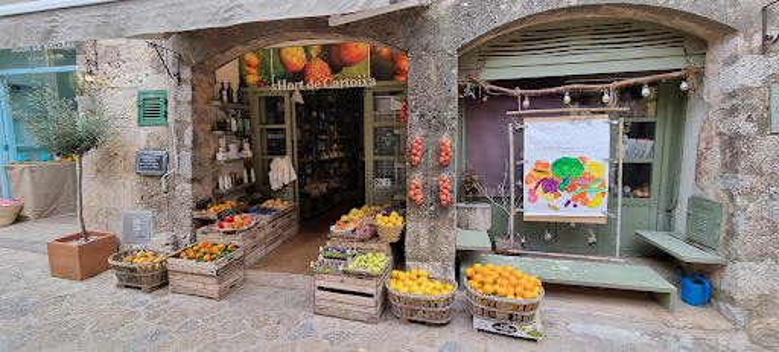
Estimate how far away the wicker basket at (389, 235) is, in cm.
388.1
